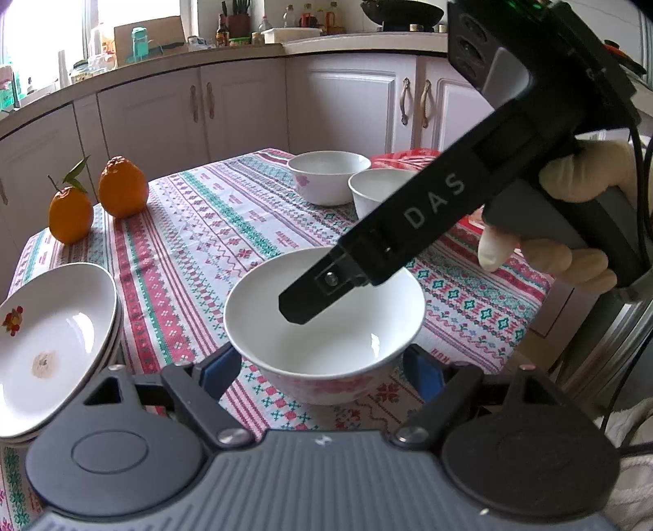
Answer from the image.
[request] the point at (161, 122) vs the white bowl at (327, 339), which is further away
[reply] The point at (161, 122)
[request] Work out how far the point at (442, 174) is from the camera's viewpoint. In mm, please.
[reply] 77 millimetres
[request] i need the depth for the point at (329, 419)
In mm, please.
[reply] 169 millimetres
